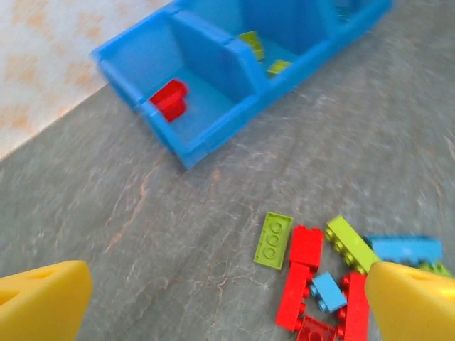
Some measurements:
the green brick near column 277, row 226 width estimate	0.03 m.
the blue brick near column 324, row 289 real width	0.02 m.
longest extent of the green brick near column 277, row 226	0.06 m.
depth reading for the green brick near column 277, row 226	0.34 m.
